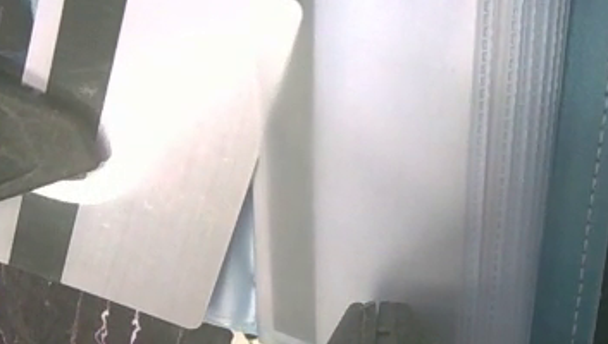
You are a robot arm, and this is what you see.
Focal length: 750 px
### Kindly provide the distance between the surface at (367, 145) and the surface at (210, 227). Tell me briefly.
The distance is about 5.0 cm.

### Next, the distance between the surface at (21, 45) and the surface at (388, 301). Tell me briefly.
About 13.9 cm.

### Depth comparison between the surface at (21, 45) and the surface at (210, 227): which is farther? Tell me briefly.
That's the surface at (21, 45).

